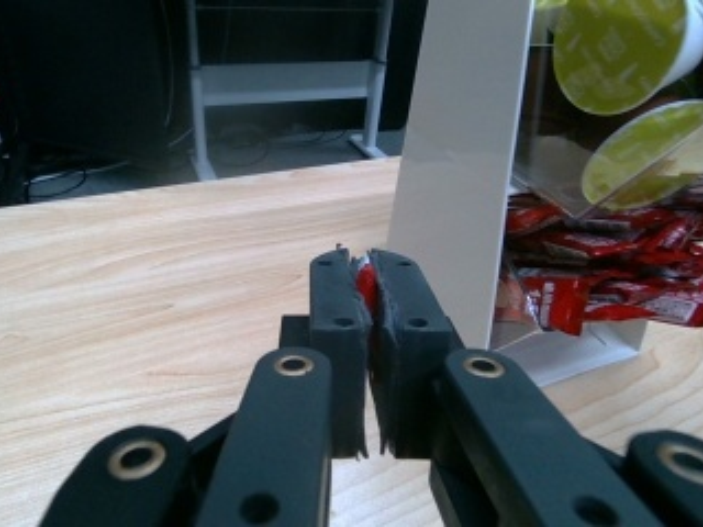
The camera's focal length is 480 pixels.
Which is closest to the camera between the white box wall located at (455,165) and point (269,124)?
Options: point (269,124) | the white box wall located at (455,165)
the white box wall located at (455,165)
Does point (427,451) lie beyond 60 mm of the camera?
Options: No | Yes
Yes
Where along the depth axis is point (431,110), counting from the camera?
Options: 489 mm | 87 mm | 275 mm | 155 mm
275 mm
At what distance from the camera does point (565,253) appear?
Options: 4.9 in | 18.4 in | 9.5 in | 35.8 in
9.5 in
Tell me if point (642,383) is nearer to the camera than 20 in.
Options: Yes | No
Yes
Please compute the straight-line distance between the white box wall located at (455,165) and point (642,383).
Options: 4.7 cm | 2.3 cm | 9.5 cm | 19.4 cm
19.4 cm
